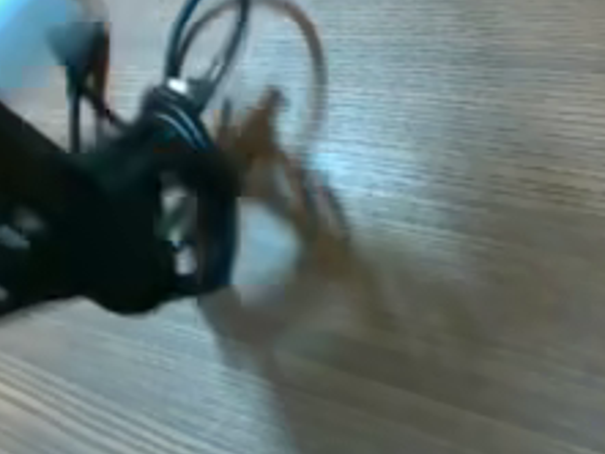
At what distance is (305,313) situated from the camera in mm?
373

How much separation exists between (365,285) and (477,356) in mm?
57

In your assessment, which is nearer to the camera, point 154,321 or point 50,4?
point 50,4

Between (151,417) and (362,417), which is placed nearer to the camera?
(362,417)

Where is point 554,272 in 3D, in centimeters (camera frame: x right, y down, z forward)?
(9.1, 1.7, 32.0)

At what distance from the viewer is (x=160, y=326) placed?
41.3cm

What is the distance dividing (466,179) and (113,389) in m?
0.194

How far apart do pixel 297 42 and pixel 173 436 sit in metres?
0.187

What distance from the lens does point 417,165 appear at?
361 millimetres

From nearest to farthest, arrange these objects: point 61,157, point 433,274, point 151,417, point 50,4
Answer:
point 50,4, point 61,157, point 433,274, point 151,417

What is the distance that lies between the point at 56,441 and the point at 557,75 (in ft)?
0.940

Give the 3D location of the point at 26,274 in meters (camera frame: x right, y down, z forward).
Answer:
(-0.089, 0.016, 0.286)

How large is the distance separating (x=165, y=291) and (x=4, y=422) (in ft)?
0.534

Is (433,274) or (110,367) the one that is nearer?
(433,274)

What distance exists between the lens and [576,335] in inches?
12.24

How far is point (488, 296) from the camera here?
33.1 cm

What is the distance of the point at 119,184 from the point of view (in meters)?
0.317

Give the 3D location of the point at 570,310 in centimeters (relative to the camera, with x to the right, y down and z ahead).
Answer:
(9.5, 3.0, 31.3)

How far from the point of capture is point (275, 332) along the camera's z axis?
1.241ft

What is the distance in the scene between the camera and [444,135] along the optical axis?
357 mm

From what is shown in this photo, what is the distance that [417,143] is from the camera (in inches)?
14.31

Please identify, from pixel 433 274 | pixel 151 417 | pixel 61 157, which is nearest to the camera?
pixel 61 157

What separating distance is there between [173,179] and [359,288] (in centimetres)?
8.8
